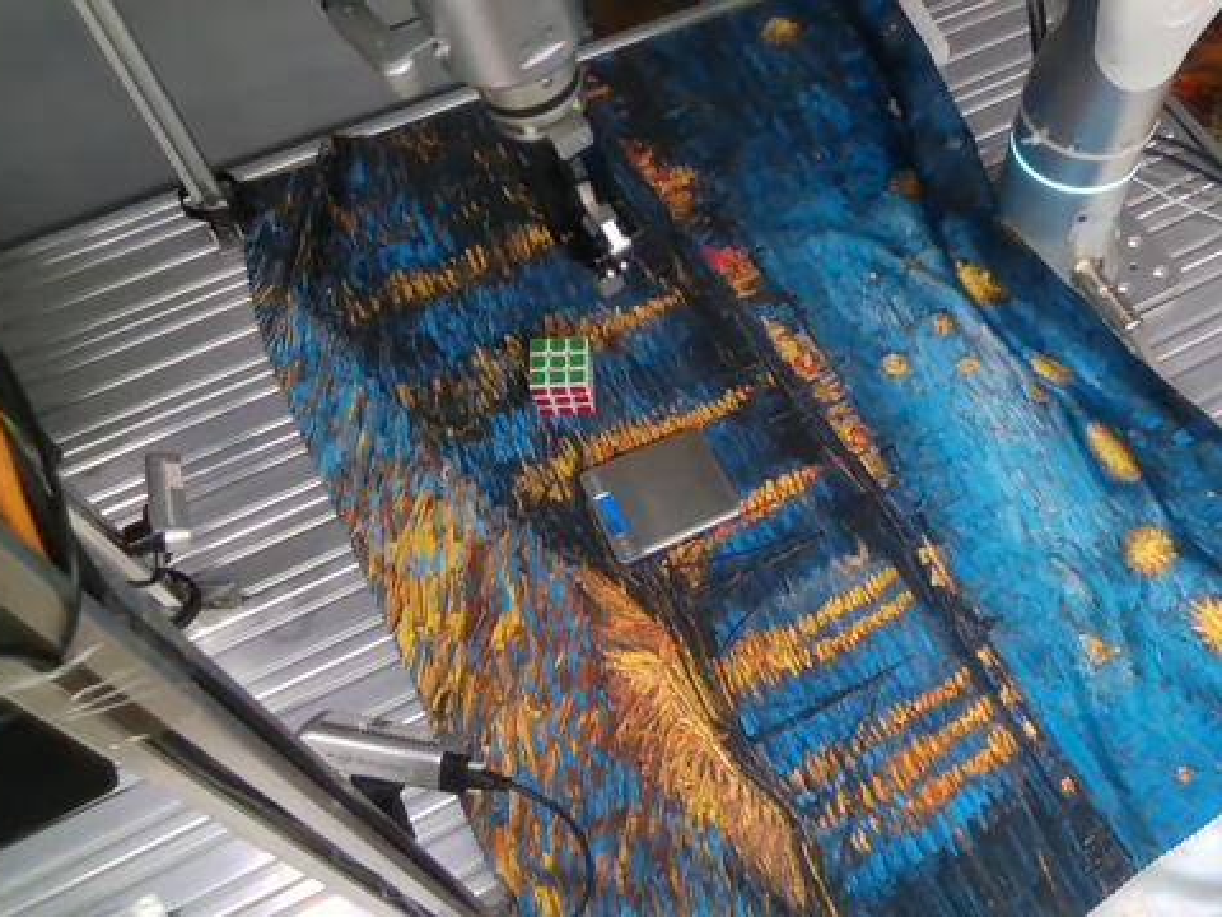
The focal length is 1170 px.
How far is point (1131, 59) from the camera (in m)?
0.942
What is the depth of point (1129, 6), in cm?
88.6
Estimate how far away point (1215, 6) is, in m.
0.923
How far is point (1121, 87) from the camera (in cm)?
97.4
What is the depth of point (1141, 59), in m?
0.945
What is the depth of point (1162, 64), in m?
0.961
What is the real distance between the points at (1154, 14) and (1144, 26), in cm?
1.2
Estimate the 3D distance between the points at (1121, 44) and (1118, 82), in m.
0.048
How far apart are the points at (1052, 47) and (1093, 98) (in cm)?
5.7
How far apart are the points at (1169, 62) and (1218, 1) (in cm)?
6.1
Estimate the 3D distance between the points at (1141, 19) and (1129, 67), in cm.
5.7
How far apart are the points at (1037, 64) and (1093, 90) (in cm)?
6.9
